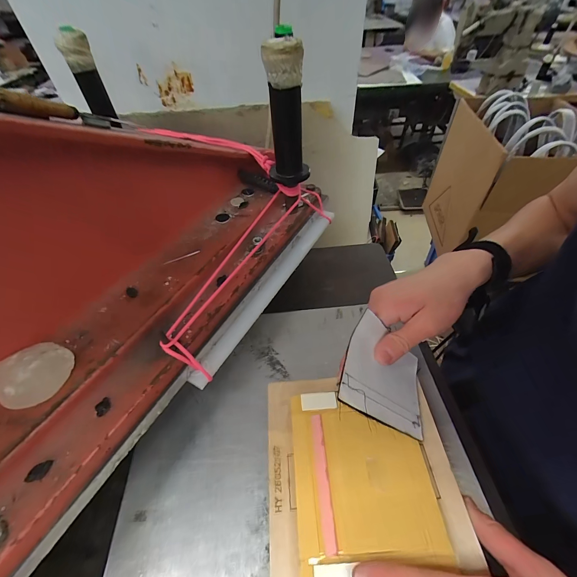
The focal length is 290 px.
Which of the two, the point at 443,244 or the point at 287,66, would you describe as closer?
the point at 287,66

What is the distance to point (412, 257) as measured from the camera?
221.8 cm

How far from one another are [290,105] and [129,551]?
0.440 m

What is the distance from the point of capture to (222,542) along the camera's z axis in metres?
0.241

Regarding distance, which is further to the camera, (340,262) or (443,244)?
(443,244)

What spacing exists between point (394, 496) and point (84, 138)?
35.7cm

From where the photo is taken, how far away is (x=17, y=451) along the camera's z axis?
19.0 centimetres

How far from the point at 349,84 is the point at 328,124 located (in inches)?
2.98

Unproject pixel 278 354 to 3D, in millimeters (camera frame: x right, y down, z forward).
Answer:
(-12, 81, 352)

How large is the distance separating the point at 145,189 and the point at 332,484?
30.9 centimetres

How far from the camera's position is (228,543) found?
241 mm

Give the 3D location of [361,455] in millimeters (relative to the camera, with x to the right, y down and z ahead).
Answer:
(64, 146, 252)

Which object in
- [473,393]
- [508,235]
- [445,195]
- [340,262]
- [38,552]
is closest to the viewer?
[38,552]

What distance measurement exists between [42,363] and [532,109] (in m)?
1.805

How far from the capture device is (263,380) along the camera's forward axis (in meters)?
0.329

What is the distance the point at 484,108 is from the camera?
4.401ft

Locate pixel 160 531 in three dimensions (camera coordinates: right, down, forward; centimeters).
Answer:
(-11.0, 20.8, 24.7)

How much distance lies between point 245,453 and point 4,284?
24.7cm

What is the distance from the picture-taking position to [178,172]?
29.6cm

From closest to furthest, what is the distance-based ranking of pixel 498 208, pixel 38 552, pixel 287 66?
pixel 38 552
pixel 287 66
pixel 498 208

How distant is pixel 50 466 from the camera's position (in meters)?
0.201

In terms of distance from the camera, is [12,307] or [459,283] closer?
[12,307]

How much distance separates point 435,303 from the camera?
0.262 metres
